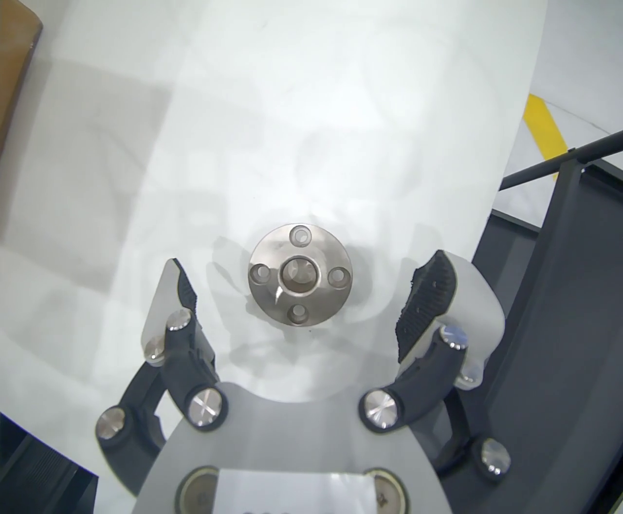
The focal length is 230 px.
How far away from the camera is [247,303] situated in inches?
6.02

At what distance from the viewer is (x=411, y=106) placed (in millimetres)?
133

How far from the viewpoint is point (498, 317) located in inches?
2.78

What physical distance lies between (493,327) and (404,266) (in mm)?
73

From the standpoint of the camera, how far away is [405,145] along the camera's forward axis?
0.445 feet

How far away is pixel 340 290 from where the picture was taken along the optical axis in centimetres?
12.1

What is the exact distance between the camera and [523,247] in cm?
64.3

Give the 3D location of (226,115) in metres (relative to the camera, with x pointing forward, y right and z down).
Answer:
(0.145, -0.047, -0.086)

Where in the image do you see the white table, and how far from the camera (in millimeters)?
[146, 171], 153 millimeters

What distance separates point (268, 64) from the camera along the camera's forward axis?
14.0 centimetres

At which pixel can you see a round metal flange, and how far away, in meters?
[299,275], 0.125 meters

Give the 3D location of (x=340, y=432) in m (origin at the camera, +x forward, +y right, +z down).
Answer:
(0.052, 0.009, 0.042)

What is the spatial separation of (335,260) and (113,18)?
0.230 metres

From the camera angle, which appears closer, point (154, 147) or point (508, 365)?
point (154, 147)

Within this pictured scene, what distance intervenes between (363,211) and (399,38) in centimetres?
10.8

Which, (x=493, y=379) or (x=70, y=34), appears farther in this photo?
(x=493, y=379)

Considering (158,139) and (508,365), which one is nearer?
(158,139)

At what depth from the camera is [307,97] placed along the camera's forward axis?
0.139 meters

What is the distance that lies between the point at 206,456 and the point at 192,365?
28 millimetres
